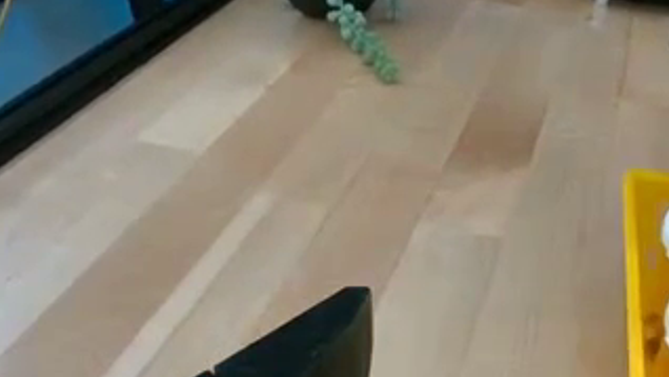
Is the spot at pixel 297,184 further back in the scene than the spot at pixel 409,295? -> Yes
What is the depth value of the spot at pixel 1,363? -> Approx. 313 millimetres
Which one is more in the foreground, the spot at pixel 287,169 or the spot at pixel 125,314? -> The spot at pixel 125,314
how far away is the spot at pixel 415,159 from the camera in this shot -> Approx. 418 millimetres
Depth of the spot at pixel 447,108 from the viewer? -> Approx. 463 millimetres
